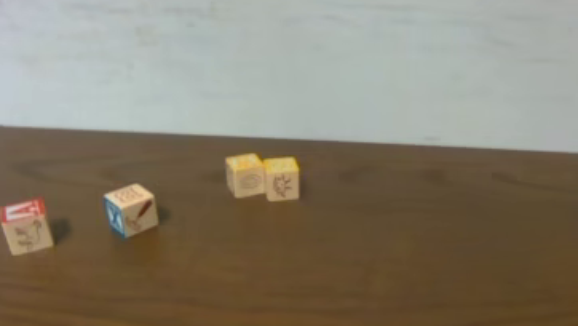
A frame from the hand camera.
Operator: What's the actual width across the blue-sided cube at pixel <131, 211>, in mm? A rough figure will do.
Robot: approximately 39mm
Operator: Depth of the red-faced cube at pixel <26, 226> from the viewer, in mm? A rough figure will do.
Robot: approximately 388mm
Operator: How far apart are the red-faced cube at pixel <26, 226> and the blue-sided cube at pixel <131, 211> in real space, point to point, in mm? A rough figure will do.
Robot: approximately 75mm
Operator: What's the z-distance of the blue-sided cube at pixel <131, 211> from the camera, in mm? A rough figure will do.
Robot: approximately 412mm
